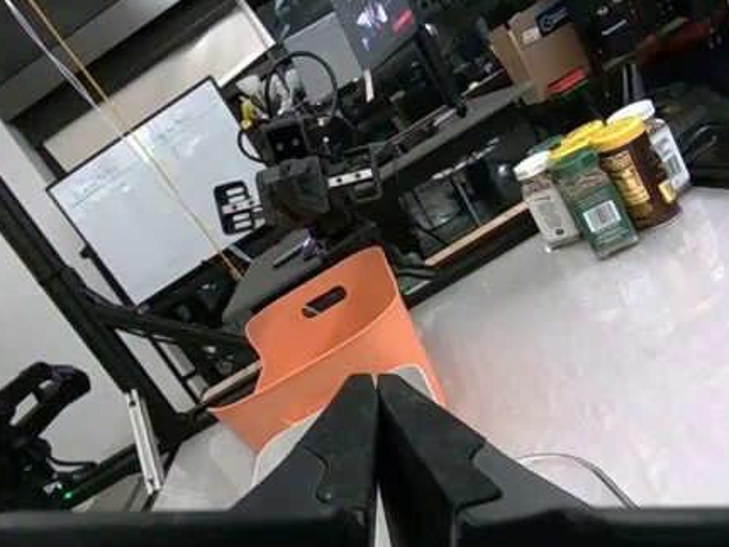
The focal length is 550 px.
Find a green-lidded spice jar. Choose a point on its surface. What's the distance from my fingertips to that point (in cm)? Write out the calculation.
Where the fingertips would meet: pixel (376, 398), depth ≈ 10.9 cm
Green-lidded spice jar: pixel (594, 198), depth ≈ 55.3 cm
Ahead = object depth - fingertip depth = 55.3 - 10.9 = 44.4 cm
Right of the fingertips ≈ 26.3 cm
Down from the fingertips ≈ -12.5 cm
Distance = sqrt(ahead^2 + right^2 + down^2) = sqrt(44.4^2 + 26.3^2 + (-12.5)^2) = 53.1 cm
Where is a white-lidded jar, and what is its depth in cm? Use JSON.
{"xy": [643, 109], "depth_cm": 57.3}
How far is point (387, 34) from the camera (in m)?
1.14
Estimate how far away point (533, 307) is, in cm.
56.4
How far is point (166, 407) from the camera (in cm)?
80.1
